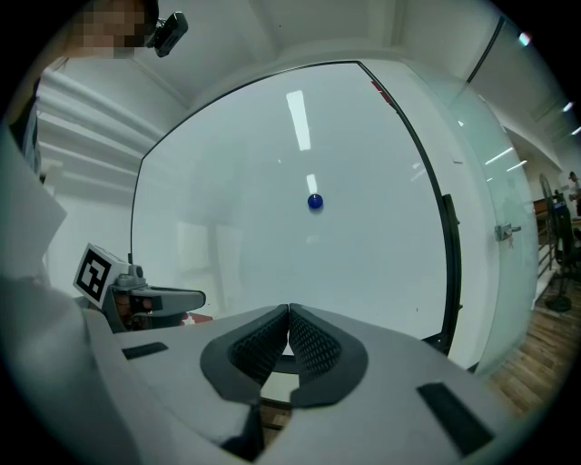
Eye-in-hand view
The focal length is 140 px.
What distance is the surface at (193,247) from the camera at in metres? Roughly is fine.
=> 0.34
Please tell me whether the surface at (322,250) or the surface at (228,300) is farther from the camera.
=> surface at (228,300)
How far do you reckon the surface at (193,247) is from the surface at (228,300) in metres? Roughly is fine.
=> 0.18
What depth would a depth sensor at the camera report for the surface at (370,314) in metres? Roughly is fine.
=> 0.23
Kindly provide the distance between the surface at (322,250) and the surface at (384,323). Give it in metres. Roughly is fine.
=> 0.20
